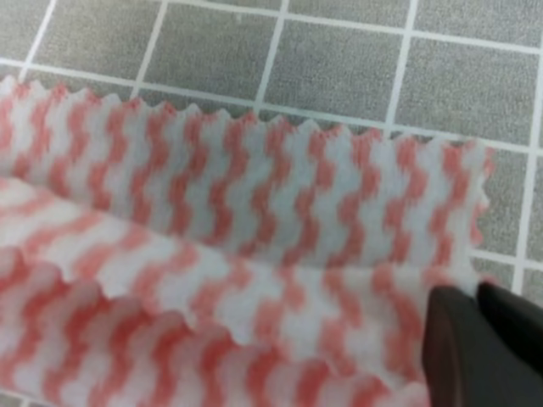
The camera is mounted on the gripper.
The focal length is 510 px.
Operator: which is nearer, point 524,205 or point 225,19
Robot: point 524,205
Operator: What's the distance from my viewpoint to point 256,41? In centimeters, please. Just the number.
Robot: 19.0
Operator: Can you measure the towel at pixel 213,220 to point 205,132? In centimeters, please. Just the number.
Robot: 3.0
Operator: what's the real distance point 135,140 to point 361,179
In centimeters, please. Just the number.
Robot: 7.5
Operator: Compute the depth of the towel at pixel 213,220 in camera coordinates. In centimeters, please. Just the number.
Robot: 16.3
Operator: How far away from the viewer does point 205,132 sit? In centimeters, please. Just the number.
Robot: 17.0
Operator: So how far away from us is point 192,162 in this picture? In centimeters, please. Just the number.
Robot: 16.8
